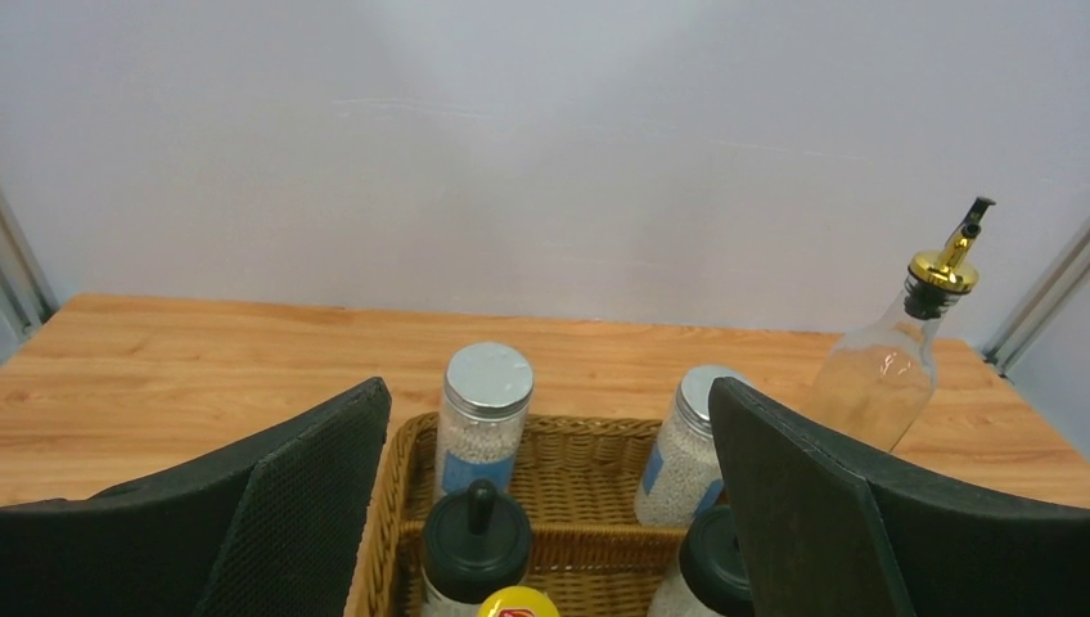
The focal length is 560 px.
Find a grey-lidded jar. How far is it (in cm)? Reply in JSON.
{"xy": [490, 373], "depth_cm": 35.7}
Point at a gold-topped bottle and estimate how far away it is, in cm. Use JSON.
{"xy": [872, 388], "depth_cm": 36.0}
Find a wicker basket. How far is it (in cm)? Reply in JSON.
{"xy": [599, 558], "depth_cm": 41.1}
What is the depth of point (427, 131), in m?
0.527
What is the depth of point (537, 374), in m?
0.593
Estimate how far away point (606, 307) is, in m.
0.674
